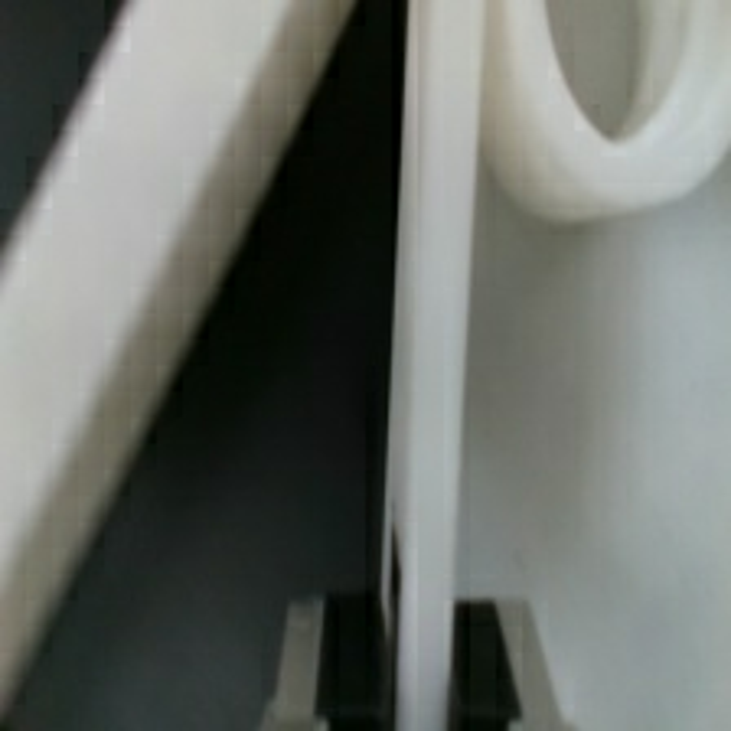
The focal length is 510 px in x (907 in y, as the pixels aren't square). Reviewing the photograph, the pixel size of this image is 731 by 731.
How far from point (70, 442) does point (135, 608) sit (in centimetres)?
4.1

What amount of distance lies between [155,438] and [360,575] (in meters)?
0.051

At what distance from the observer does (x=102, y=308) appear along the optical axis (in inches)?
3.43

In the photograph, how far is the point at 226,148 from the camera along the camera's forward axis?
8.6 centimetres

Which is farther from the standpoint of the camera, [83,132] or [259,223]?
[259,223]

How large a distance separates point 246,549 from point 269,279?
36 millimetres

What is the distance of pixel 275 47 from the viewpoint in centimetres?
8.6

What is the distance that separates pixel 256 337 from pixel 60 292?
0.132 feet

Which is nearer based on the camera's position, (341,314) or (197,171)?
(197,171)

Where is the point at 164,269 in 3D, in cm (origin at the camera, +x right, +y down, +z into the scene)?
(-3.5, -0.9, 8.8)

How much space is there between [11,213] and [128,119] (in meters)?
0.053

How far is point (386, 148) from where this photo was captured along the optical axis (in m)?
0.115

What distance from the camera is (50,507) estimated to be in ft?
0.299

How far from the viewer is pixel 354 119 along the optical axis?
11.5 cm

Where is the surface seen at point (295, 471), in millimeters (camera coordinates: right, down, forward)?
(-17, 14, 118)

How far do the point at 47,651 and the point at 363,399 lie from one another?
0.082 meters

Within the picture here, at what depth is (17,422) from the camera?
0.088 metres

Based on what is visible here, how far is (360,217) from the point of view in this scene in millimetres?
116

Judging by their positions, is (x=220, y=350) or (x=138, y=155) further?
(x=220, y=350)

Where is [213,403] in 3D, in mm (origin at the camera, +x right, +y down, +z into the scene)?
(-36, 6, 119)

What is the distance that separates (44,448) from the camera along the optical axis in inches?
3.47
